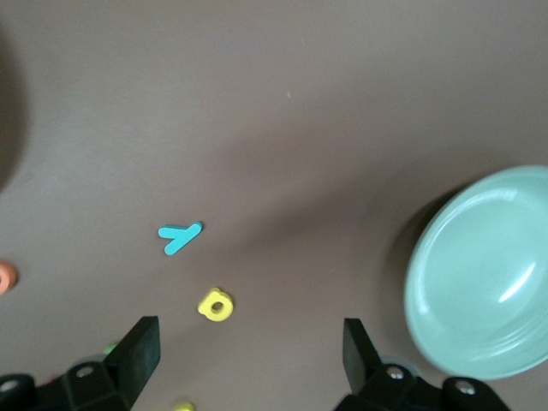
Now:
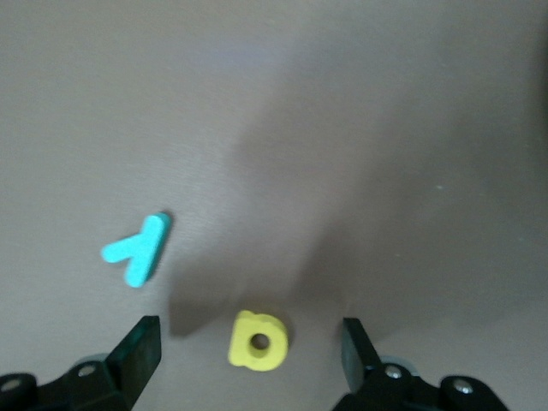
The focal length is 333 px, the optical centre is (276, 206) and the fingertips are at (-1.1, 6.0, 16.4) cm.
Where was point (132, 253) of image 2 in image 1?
[176, 236]
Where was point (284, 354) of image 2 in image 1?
[230, 314]
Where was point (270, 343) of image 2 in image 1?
[223, 307]
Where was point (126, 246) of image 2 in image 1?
[174, 232]
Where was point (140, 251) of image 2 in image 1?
[181, 237]
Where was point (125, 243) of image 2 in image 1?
[174, 230]
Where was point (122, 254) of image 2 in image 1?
[170, 235]
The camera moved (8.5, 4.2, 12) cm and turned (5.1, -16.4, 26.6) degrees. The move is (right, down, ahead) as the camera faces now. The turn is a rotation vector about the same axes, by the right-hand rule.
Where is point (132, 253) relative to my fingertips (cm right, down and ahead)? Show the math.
In image 1: (176, 236)
Lens distortion: small
Corrected for the turn = (176, 236) rotated by (-5.1, 16.4, -26.6) degrees = (300, 283)
Disparity in x = 300 - 132 = 168 px
Pixels from centre = 300 - 276 = 24 px
Depth = (focal length * move right - pixels from centre * move ahead) / disparity = (333 * 8.5 - 24 * 12) / 168 = (2830.5 - 288) / 168 = 2542.5 / 168 = 15.1 cm
Right of the camera = (x - centre x) * depth / focal length = (132 - 276) * 15.1 / 333 = -6.5 cm
Down from the camera = (y - centre y) * depth / focal length = (253 - 206) * 15.1 / 333 = 2.1 cm
Offset = (right, down, depth) - fingertips = (-6.5, 2.1, 15.1) - (-1.1, 6.0, 16.4) = (-5.4, -3.9, -1.3) cm
Between the fingers? no
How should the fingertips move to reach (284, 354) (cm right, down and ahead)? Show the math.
In image 1: (230, 314)
Lens distortion: small
Corrected for the turn = (230, 314) rotated by (-5.1, 16.4, -26.6) degrees = (387, 337)
Disparity in x = 387 - 284 = 103 px
Pixels from centre = 387 - 276 = 111 px
Depth = (focal length * move right - pixels from centre * move ahead) / disparity = (333 * 8.5 - 111 * 12) / 103 = (2830.5 - 1332) / 103 = 1498.5 / 103 = 14.5 cm
Right of the camera = (x - centre x) * depth / focal length = (284 - 276) * 14.5 / 333 = 0.3 cm
Down from the camera = (y - centre y) * depth / focal length = (354 - 206) * 14.5 / 333 = 6.4 cm
Offset = (right, down, depth) - fingertips = (0.3, 6.4, 14.5) - (-1.1, 6.0, 16.4) = (1.4, 0.4, -1.9) cm
Between the fingers? yes
